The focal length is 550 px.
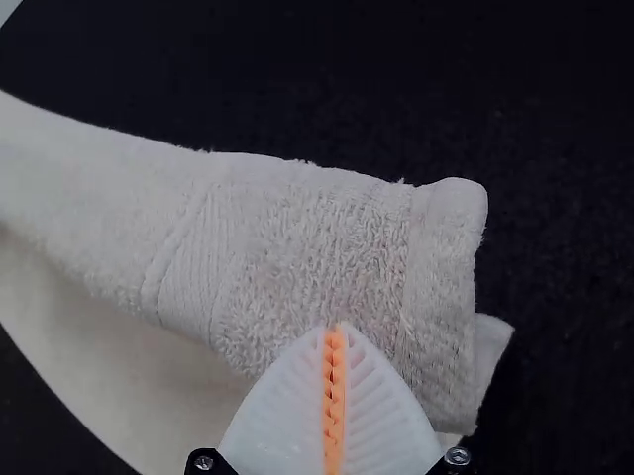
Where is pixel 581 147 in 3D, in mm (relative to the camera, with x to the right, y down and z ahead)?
(114, -44, 214)

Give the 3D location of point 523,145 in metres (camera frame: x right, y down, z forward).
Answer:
(0.088, -0.045, 0.225)

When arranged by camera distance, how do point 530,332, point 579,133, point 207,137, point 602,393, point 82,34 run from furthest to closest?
point 82,34 > point 207,137 > point 579,133 > point 530,332 > point 602,393

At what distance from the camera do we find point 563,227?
0.204 metres

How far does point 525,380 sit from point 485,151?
0.102 meters

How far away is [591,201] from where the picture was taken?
0.668ft

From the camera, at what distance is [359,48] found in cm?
28.0

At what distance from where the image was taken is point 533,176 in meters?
0.217

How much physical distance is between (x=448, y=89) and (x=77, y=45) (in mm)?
332

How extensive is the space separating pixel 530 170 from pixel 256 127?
14.2cm

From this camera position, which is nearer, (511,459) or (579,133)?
(511,459)

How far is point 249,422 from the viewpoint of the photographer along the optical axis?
0.277ft

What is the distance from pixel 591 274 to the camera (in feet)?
0.632

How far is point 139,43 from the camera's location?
1.183 ft

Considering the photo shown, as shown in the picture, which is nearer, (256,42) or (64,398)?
(64,398)

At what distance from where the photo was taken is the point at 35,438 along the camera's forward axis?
253mm

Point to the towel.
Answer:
(298, 238)

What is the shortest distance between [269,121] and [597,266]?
0.178 m
